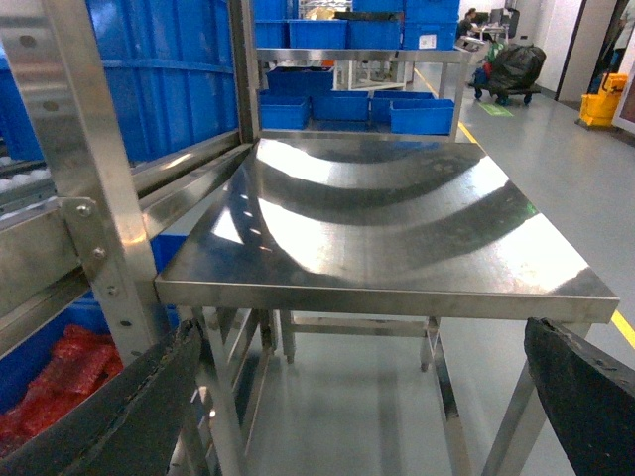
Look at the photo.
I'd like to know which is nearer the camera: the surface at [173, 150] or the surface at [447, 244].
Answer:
surface at [447, 244]
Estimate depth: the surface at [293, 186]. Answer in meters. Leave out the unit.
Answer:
0.75
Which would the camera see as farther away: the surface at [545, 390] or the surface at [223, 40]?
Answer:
surface at [223, 40]
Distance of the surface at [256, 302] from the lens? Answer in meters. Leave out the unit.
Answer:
0.48
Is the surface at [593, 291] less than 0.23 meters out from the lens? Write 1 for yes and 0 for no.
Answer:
0
